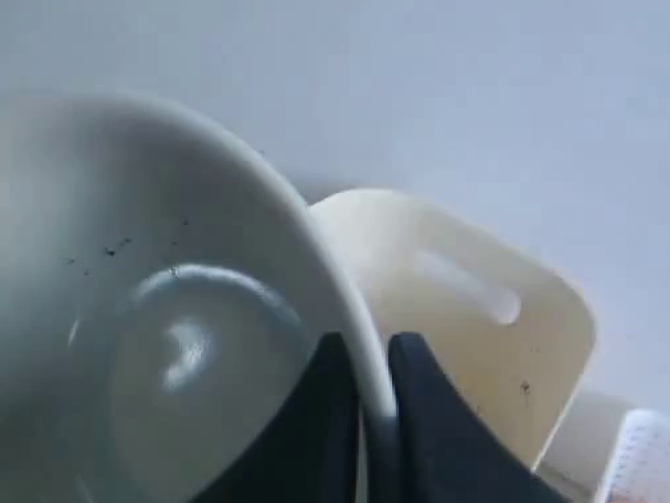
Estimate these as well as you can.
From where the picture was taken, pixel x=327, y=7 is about 15.4 inches away.
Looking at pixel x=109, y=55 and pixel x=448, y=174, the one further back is pixel x=109, y=55.
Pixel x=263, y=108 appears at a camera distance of 17.8 inches.
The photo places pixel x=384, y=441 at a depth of 3.5 inches.
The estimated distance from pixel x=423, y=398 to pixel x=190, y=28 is 16.7 inches.
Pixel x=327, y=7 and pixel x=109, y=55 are 8.4 inches apart.
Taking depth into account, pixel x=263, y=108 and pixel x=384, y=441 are 15.3 inches apart.
